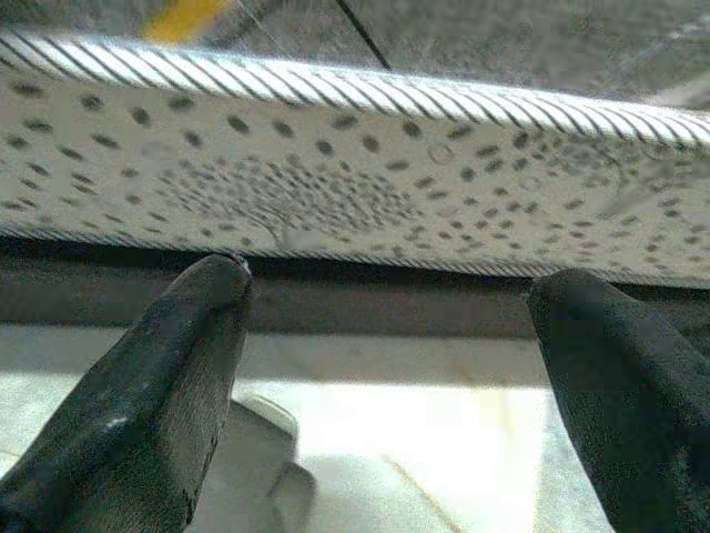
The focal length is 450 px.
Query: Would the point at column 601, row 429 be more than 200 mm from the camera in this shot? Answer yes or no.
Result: No.
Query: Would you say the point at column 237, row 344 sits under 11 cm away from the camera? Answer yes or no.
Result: Yes.
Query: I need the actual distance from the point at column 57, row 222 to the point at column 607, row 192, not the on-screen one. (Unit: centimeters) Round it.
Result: 25 cm.
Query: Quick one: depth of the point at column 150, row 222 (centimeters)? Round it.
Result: 22 cm.
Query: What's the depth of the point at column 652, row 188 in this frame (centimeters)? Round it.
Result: 18 cm.
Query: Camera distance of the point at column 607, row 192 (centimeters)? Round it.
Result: 18 cm.
